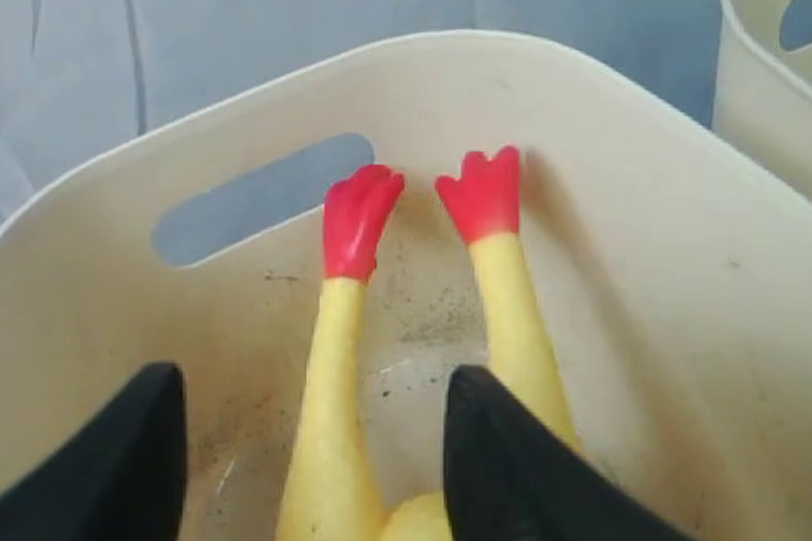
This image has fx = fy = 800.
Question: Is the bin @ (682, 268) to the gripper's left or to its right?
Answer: right

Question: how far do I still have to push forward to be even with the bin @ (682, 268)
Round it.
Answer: ~9 cm

